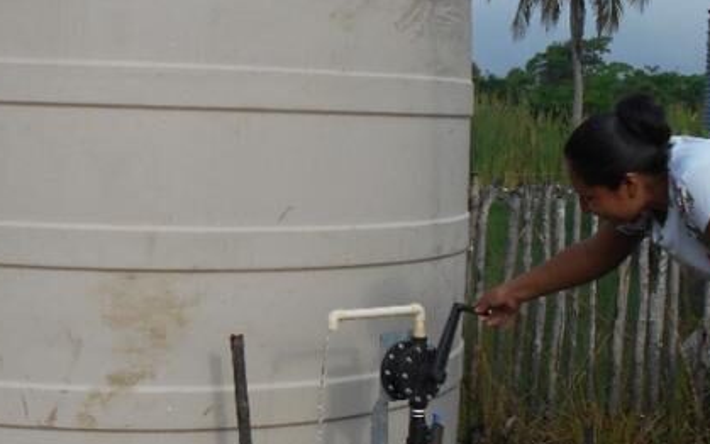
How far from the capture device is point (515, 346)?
6.52 metres

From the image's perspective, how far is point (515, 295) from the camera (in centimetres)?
384

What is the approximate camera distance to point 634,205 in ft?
11.3

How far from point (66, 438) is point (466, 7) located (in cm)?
178

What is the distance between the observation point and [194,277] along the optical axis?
3.35 m

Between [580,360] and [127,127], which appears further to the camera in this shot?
[580,360]

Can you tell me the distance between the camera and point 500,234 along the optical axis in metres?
12.6

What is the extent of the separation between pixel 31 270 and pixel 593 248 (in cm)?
157

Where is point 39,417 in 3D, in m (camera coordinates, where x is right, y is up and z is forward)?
(-0.81, -0.51, 3.31)

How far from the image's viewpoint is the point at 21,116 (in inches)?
128

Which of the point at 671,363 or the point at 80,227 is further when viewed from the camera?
the point at 671,363

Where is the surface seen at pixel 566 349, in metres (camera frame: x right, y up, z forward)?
(1.00, -0.62, 6.54)

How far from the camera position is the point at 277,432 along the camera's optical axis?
137 inches

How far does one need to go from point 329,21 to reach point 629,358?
11.2 feet

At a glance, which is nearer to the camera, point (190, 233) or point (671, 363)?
point (190, 233)

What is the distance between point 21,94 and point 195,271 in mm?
637

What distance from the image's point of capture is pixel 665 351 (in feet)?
20.6

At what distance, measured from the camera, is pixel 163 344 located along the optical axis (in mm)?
3340

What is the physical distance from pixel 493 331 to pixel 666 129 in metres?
3.27

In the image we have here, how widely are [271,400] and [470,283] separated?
320 cm

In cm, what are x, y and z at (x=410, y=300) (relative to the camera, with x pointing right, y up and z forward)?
(15, -22, 379)
